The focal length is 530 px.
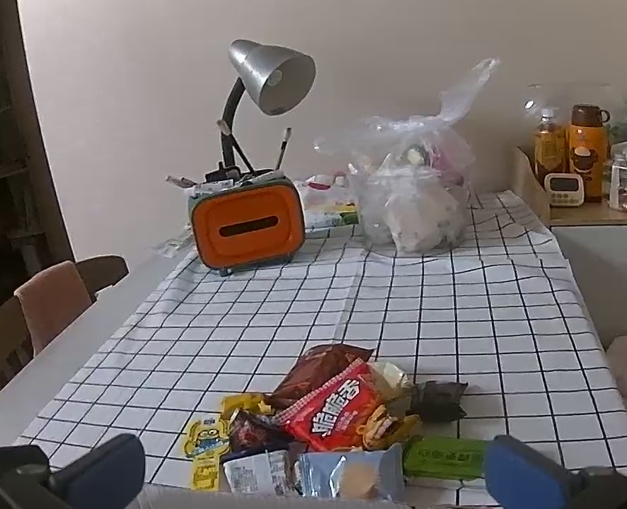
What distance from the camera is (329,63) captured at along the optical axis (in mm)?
1175

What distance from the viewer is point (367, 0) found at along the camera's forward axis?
1.107 meters

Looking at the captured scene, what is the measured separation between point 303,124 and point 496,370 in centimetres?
85.3

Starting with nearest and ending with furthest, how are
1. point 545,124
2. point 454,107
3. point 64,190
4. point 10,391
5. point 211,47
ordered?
point 10,391 → point 454,107 → point 545,124 → point 211,47 → point 64,190

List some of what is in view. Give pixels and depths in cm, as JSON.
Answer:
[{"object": "red bag", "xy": [340, 416], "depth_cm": 44.9}, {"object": "green bar", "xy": [446, 458], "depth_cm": 40.6}, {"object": "light blue packet", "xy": [354, 476], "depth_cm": 39.0}]

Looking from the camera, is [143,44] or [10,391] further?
[143,44]

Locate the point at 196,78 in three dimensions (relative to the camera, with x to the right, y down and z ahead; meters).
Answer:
(-0.287, -0.442, 1.237)

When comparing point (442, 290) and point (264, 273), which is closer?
point (442, 290)

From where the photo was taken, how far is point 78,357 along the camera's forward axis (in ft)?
2.315

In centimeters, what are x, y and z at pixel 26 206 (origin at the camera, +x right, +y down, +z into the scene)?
(-186.3, -35.6, 307.3)

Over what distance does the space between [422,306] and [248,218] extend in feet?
1.108

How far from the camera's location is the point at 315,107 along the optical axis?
4.002 ft

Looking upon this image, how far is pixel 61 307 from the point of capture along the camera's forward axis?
3.171ft

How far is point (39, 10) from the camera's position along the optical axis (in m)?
1.235

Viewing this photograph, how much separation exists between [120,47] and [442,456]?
125.6cm

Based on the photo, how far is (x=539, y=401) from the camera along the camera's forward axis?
478 millimetres

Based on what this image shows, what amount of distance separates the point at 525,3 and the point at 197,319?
3.202 feet

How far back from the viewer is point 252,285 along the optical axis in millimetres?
856
